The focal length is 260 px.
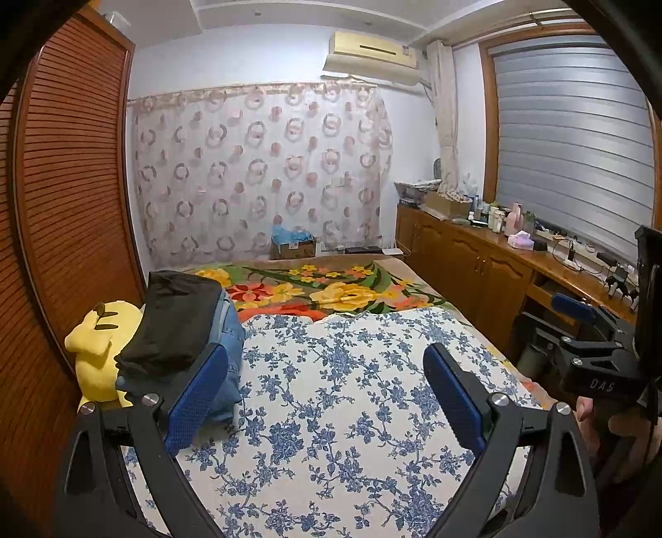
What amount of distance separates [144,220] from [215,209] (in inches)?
26.70

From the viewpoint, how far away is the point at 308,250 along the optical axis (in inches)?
79.05

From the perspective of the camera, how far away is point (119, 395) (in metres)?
0.377

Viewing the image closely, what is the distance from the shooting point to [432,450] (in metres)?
0.267

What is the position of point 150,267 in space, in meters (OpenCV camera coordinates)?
(-1.578, -0.111, 1.938)

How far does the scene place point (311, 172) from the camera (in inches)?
78.00

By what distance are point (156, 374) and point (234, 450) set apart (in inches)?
5.59

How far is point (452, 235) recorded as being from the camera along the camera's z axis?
1.661 meters

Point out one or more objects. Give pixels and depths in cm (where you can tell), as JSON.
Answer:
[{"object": "window blind", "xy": [579, 137]}, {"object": "stacked pants", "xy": [182, 327], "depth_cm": 29.3}, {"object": "louvred wardrobe", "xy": [74, 174]}, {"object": "cluttered counter", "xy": [517, 248], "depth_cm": 120.3}]

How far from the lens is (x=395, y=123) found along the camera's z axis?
1.933 m

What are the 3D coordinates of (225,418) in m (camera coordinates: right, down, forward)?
(-0.127, 0.178, 0.278)

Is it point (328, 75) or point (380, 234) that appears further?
point (380, 234)

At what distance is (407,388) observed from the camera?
14.89 inches

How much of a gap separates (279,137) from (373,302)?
151.2cm

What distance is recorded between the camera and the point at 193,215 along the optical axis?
1874 millimetres

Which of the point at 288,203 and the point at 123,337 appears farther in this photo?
the point at 288,203

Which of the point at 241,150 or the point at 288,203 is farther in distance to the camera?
the point at 288,203

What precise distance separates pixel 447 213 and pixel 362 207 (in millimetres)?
765
